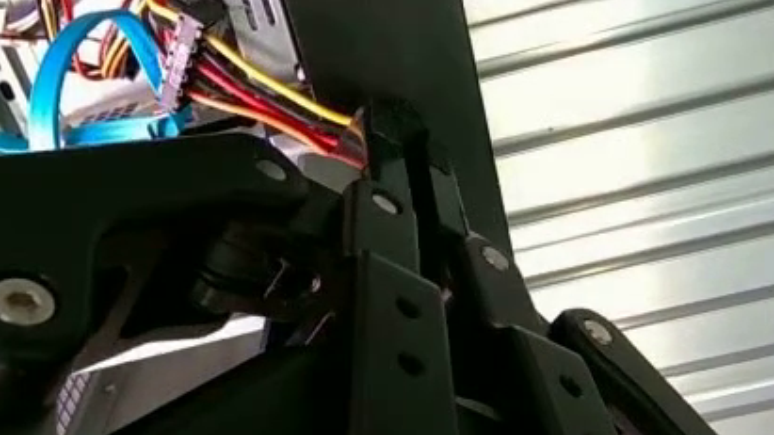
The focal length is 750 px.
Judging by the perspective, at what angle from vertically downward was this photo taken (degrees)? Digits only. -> 27
